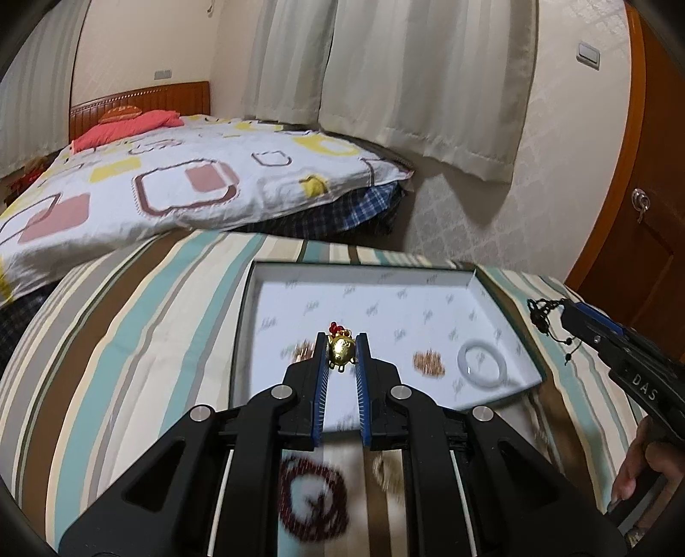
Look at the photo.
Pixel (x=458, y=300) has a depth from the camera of 36.4 centimetres.
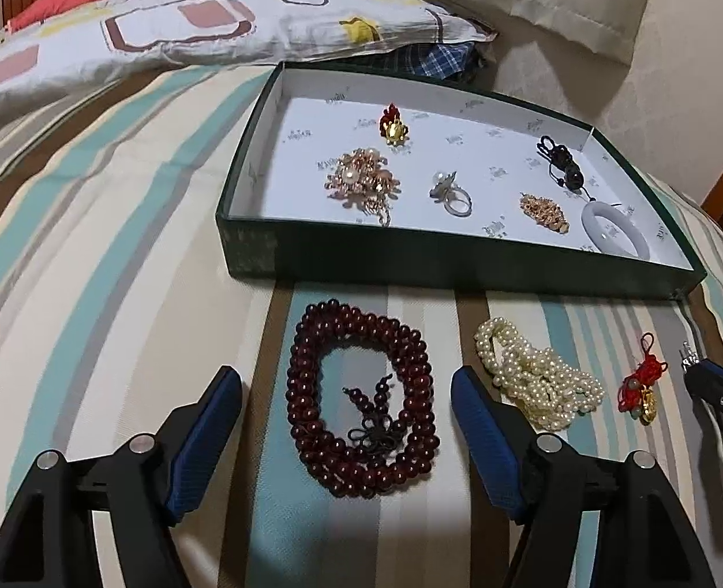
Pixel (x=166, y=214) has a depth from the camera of 16.4 centimetres.
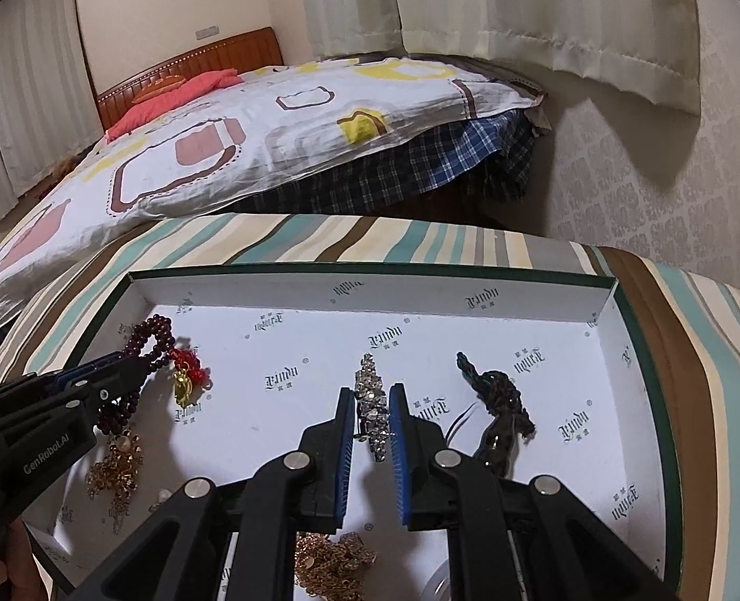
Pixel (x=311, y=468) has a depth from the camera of 6.9 centimetres.
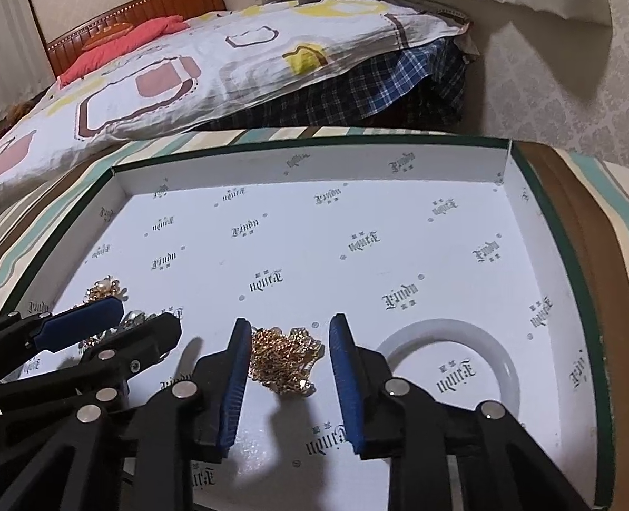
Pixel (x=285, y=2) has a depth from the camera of 100.6 centimetres.
